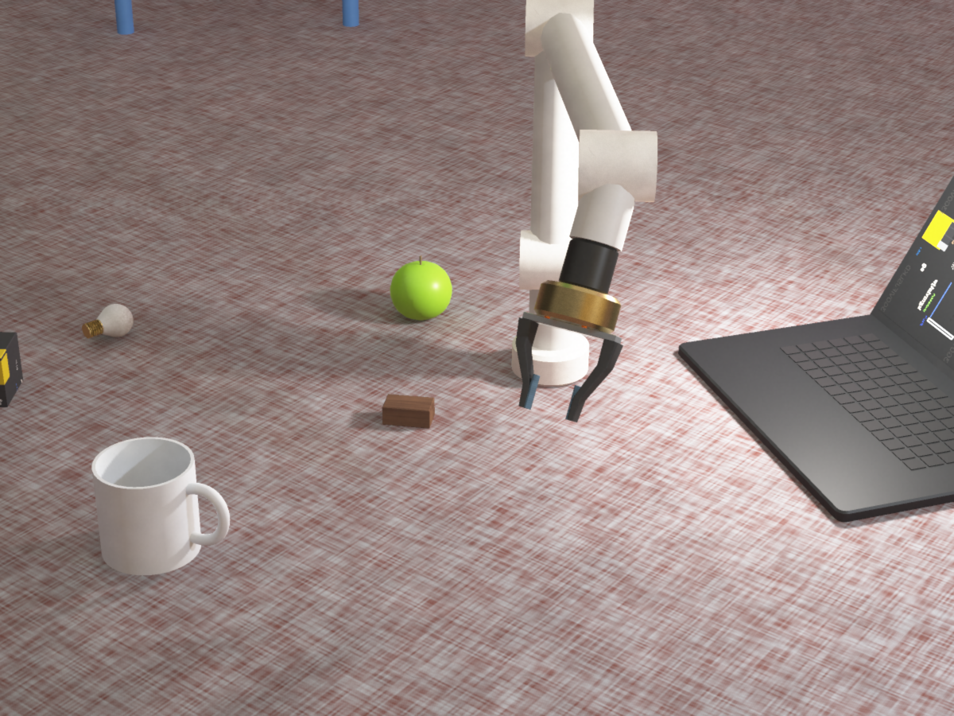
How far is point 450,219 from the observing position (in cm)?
214.9

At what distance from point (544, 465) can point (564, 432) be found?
0.066 meters

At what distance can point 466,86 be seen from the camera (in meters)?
2.619

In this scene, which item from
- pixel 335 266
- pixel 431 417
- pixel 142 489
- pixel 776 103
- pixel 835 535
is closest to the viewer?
pixel 142 489

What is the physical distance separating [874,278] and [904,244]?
0.116m

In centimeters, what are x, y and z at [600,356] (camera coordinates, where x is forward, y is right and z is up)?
(144.1, 10.5, 0.1)

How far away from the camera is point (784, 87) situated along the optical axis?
8.595 ft

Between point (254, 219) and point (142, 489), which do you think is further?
point (254, 219)

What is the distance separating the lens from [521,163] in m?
2.325

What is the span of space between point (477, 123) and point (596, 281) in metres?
1.064

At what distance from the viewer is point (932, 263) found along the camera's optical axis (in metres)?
1.822

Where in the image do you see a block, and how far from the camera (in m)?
[408,410], 1.669 m

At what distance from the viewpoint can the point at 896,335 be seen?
6.022 feet

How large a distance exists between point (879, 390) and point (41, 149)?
124.1 centimetres

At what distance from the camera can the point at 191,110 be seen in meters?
2.511

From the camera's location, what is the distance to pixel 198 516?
4.831ft

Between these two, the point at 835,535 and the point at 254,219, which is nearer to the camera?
the point at 835,535

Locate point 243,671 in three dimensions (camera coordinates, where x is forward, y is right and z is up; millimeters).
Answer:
(1333, -183, -245)

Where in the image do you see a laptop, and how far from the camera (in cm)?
(856,388), 172.5 cm
